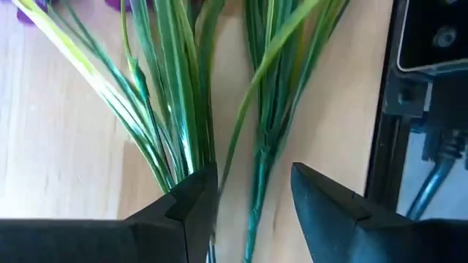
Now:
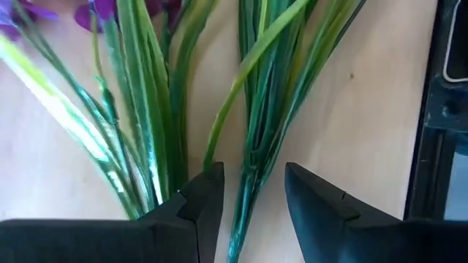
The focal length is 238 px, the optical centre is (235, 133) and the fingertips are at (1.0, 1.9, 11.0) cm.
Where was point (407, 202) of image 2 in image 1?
[368, 178]
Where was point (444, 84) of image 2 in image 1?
[398, 73]
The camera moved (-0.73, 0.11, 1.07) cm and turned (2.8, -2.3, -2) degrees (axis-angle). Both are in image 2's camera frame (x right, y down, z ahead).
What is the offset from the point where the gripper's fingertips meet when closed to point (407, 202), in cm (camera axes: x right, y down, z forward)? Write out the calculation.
Match in image 1: (368, 178)
Lens distortion: small
With the camera's turn undone = (368, 178) rotated by (-2.8, 2.3, 2) degrees = (380, 196)
Parallax in x = 380 - 407 = -27 px
Pixels from centre = 380 - 235 = 145 px
Depth = (focal length * move right - pixels from centre * move ahead) / parallax = (238 * (-0.73) - 145 * 1.07) / (-27) = (-173.74 - 155.15) / (-27) = -328.89 / (-27) = 12.2 cm
Right of the camera ≈ 9.0 cm
Down from the camera ≈ 3.6 cm
From the fingertips = (right, down, depth) - fingertips = (9.0, 3.6, 12.2) - (1.0, 1.9, 11.0) = (8.0, 1.7, 1.2) cm
Is that point where the fingertips would close? no
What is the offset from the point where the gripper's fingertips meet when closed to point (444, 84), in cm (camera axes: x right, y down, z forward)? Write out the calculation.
Match in image 1: (398, 73)
Lens distortion: small
With the camera's turn undone = (398, 73) rotated by (-2.8, 2.3, 2) degrees = (412, 90)
Parallax in x = 412 - 444 = -32 px
Pixels from centre = 412 - 235 = 177 px
Depth = (focal length * move right - pixels from centre * move ahead) / parallax = (238 * (-0.73) - 177 * 1.07) / (-32) = (-173.74 - 189.39) / (-32) = -363.13 / (-32) = 11.3 cm
Right of the camera ≈ 10.1 cm
Down from the camera ≈ -2.4 cm
From the fingertips = (right, down, depth) - fingertips = (10.1, -2.4, 11.3) - (1.0, 1.9, 11.0) = (9.1, -4.3, 0.3) cm
Is that point where the fingertips would close? no
